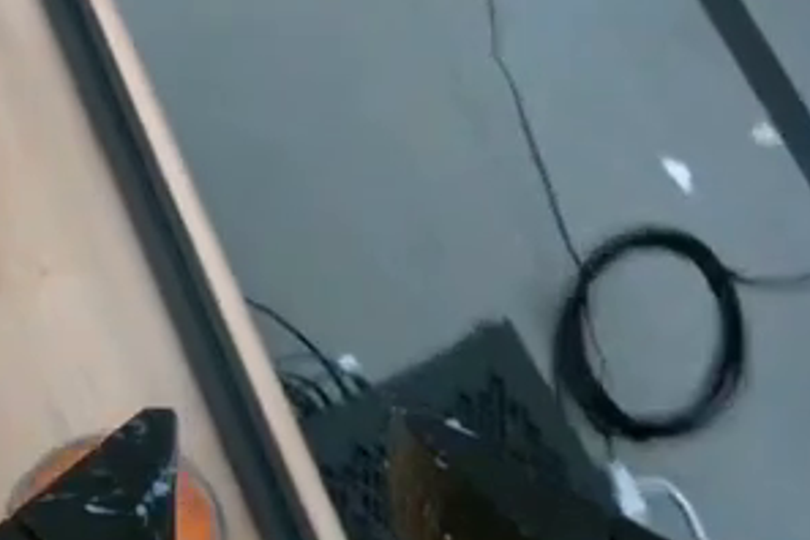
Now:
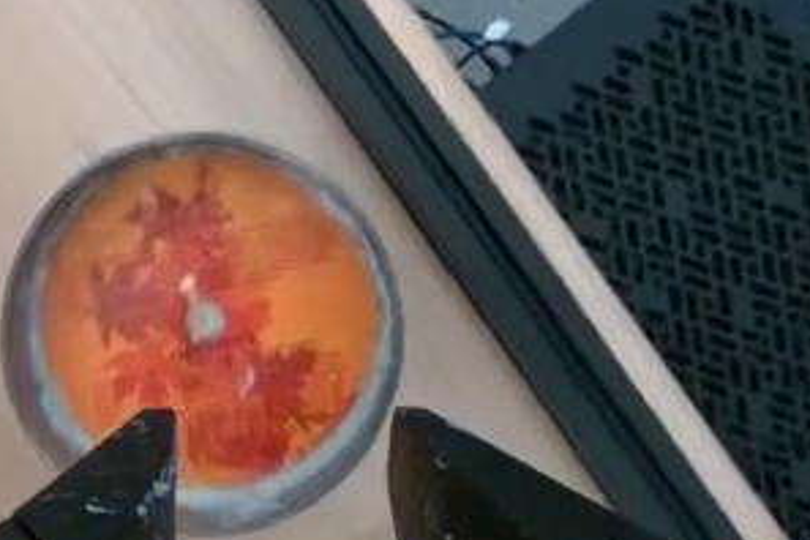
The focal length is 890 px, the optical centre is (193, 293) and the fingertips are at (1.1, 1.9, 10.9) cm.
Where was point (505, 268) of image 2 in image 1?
out of view
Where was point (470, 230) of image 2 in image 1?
[284, 531]
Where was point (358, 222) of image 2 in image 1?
[216, 506]
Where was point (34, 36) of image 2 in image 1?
[38, 336]
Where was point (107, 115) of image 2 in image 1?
[73, 399]
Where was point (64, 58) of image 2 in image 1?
[54, 356]
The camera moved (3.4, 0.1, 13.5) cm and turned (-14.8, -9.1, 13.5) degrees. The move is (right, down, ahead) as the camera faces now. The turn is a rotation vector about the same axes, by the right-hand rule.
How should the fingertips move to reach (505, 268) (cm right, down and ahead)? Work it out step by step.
Same point in image 1: out of view, so can't triangulate
Depth ≈ 23.3 cm
Right of the camera = (x - centre x) × depth / focal length = (505 - 193) × 23.3 / 890 = 8.2 cm
Down from the camera = (y - centre y) × depth / focal length = (268 - 293) × 23.3 / 890 = -0.7 cm
From the fingertips = (right, down, depth) - fingertips = (8.2, -0.7, 23.3) - (1.1, 1.9, 10.9) = (7.1, -2.6, 12.4) cm
Is that point where the fingertips would close? no
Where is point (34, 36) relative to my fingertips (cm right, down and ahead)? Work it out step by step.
Same point in image 1: (38, 336)
Lens distortion: small
Without the rotation = (38, 336) rotated by (14.8, 9.1, -13.5) degrees = (166, 125)
Shift in x = 166 - 34 = 132 px
Pixels from centre = 166 - 193 = -27 px
Depth = (focal length × move right - pixels from centre × move ahead) / shift = (890 × 3.4 - (-27) × 13.5) / 132 = (3026 - (-364.5)) / 132 = 3390.5 / 132 = 25.7 cm
Right of the camera = (x - centre x) × depth / focal length = (34 - 193) × 25.7 / 890 = -4.6 cm
Down from the camera = (y - centre y) × depth / focal length = (36 - 293) × 25.7 / 890 = -7.4 cm
From the fingertips = (right, down, depth) - fingertips = (-4.6, -7.4, 25.7) - (1.1, 1.9, 10.9) = (-5.7, -9.3, 14.8) cm
Is that point where the fingertips would close? no
